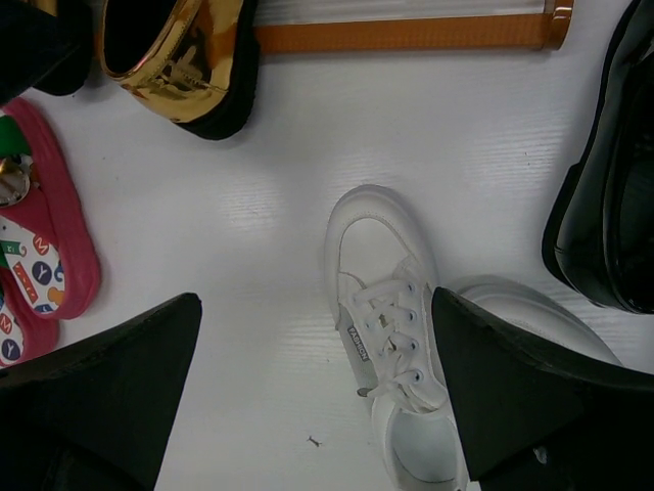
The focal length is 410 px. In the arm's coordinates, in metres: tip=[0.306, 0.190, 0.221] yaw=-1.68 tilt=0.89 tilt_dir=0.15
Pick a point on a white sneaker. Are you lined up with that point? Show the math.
White sneaker: pixel (383, 307)
Going straight down, the gripper lands at: (384, 269)
Offset right in the image: about 0.001 m
Offset up in the image: about -0.026 m
Image right, in the arm's axes = (cos(yaw), sin(yaw)) = (cos(-1.68), sin(-1.68)) = (-0.109, -0.994)
Image up, in the arm's axes = (-sin(yaw), cos(yaw)) = (0.994, -0.109)
Move = offset right * image right + offset up * image up = 0.001 * (-0.109, -0.994) + (-0.026) * (0.994, -0.109) = (-0.026, 0.002) m
New position = tip + move = (0.306, 0.190) + (-0.026, 0.002) = (0.280, 0.192) m
Distance to move = sqrt((-0.026)^2 + 0.002^2) = 0.026 m
Lined up (within 0.02 m)? 0.026 >= 0.02, so no
